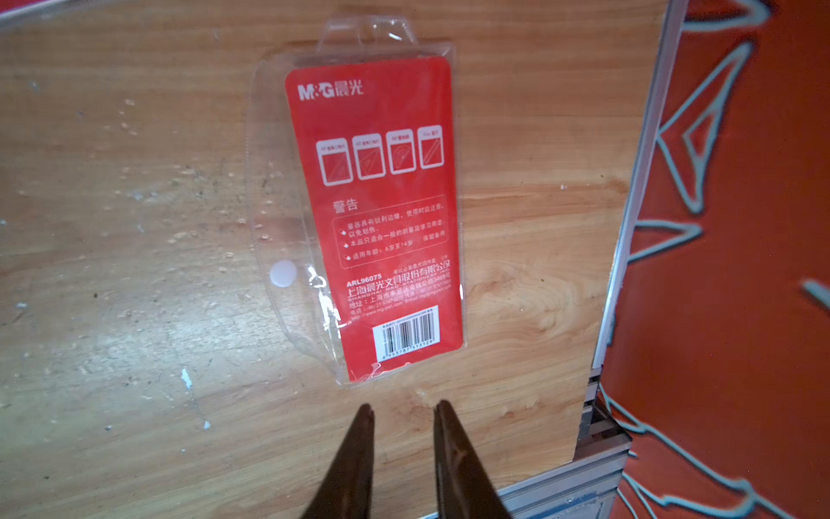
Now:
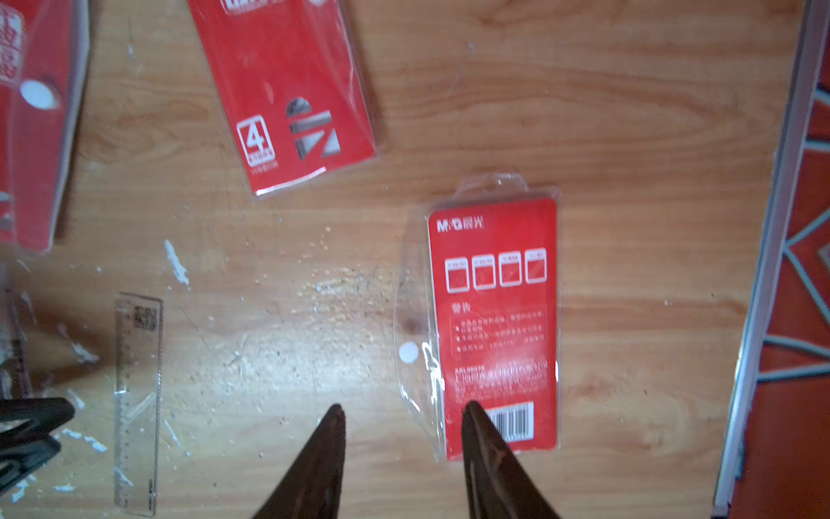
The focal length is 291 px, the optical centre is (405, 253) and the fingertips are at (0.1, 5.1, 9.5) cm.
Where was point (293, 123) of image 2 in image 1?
out of view
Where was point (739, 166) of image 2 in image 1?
[633, 28]
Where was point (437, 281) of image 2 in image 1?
[308, 171]
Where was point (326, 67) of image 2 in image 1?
out of view
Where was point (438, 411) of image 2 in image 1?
[332, 334]
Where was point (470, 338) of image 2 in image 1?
[361, 242]
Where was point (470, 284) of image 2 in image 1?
[353, 174]
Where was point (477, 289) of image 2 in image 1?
[362, 180]
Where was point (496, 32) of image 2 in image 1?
out of view
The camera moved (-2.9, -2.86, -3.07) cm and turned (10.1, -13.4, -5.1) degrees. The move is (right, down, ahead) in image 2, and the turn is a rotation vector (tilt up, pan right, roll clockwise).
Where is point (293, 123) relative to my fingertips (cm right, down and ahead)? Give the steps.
Match in image 1: out of view, so can't triangulate
Depth by eye ≈ 16.4 cm
Right of the camera ≈ -6.3 cm
Down from the camera ≈ -6.8 cm
From the fingertips = (right, down, depth) - fingertips = (-6.3, -6.8, 16.4) - (0.1, 5.1, 9.5) = (-6.4, -11.9, 6.9) cm
Between the fingers? no
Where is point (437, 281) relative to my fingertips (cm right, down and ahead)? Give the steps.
Match in image 1: (308, 171)
Lens distortion: small, but non-square pixels can throw off triangulation
Depth by eye ≈ 17.9 cm
Right of the camera = (x - centre x) * depth / focal length = (437 - 405) * 17.9 / 291 = 2.0 cm
Down from the camera = (y - centre y) * depth / focal length = (281 - 253) * 17.9 / 291 = 1.7 cm
From the fingertips = (right, down, depth) - fingertips = (2.0, 1.7, 17.9) - (0.1, 5.1, 9.5) = (1.9, -3.4, 8.4) cm
Between the fingers? no
